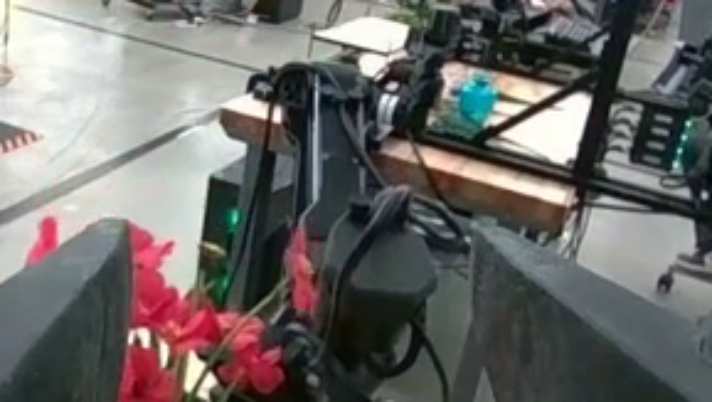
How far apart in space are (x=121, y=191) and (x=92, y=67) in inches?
64.39

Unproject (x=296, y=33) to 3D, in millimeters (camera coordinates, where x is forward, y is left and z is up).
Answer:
(5823, 445, 1239)

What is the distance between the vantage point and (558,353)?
8.9 cm

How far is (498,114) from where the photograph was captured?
194.8cm

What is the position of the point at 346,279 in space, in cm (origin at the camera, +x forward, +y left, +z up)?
(45.1, 0.7, -4.3)

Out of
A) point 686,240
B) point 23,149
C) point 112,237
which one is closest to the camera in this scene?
point 112,237

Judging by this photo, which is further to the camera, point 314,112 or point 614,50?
point 614,50

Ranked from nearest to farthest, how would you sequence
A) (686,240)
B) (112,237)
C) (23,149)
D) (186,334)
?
(112,237) < (186,334) < (23,149) < (686,240)

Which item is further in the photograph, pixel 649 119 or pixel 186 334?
pixel 649 119

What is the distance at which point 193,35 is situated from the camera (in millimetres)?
5431

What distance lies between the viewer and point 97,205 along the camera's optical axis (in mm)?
2978

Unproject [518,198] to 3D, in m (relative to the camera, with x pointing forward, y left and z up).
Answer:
(1.645, -0.313, 0.009)

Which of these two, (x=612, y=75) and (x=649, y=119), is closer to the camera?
(x=612, y=75)

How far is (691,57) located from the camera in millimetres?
2435

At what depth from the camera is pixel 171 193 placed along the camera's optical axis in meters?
3.214

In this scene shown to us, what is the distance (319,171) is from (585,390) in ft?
1.769

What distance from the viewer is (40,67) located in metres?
4.297

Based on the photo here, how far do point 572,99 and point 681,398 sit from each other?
219.2 centimetres

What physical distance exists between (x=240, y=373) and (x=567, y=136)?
1635 mm

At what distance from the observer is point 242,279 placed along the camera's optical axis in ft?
6.817

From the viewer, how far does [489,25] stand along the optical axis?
237.5 cm

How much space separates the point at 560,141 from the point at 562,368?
6.153 ft

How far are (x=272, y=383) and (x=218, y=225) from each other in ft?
6.295
